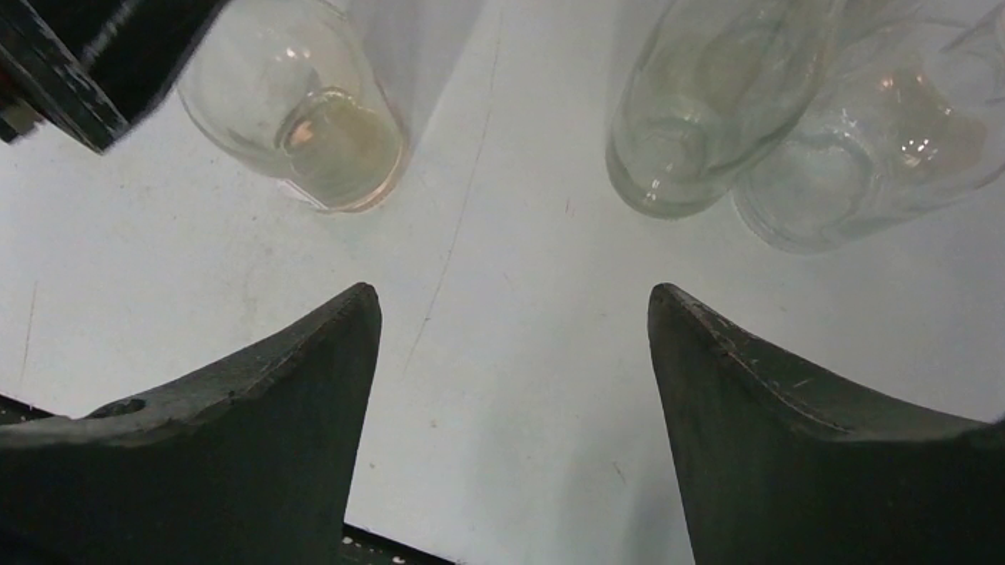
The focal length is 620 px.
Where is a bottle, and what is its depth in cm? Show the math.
Location: (910, 133)
Endpoints: (906, 30), (979, 188)
Size in pixels = sqrt((979 - 906)**2 + (188 - 30)**2) = 174 px
True size ~ 7.6 cm
Distance = focal length * true size / size in pixels = 620 * 7.6 / 174 = 27.1 cm
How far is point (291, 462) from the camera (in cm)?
9.5
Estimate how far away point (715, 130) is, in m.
0.270
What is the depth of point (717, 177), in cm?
30.3
